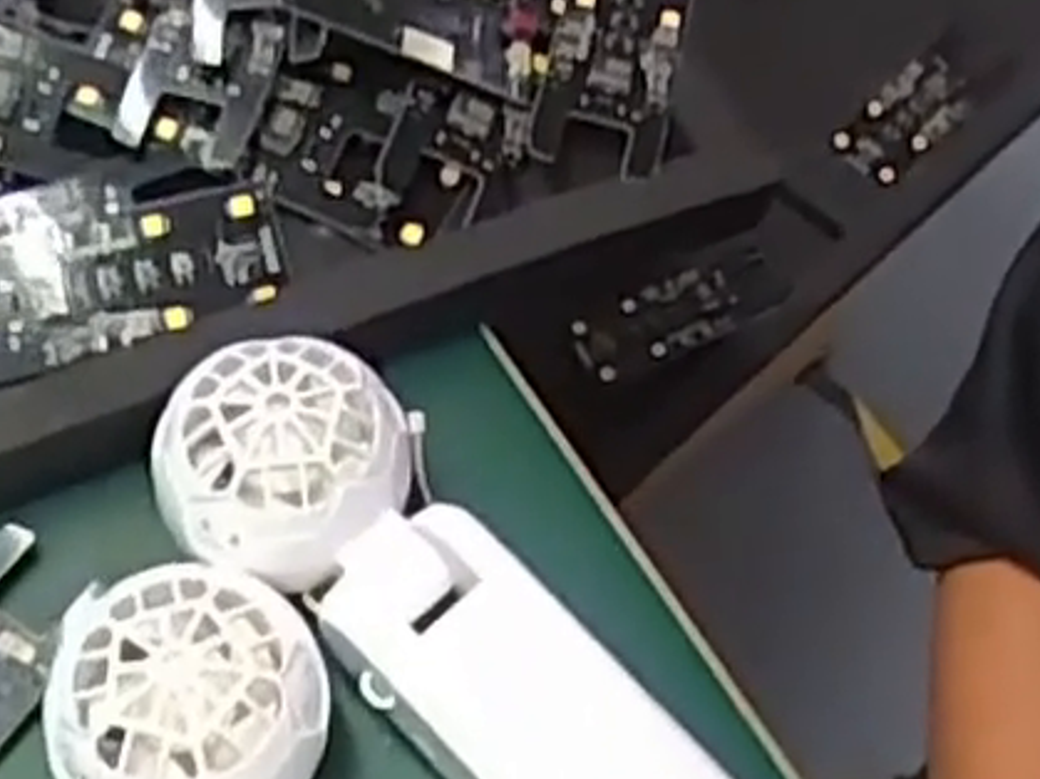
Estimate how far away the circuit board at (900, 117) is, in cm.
79.7
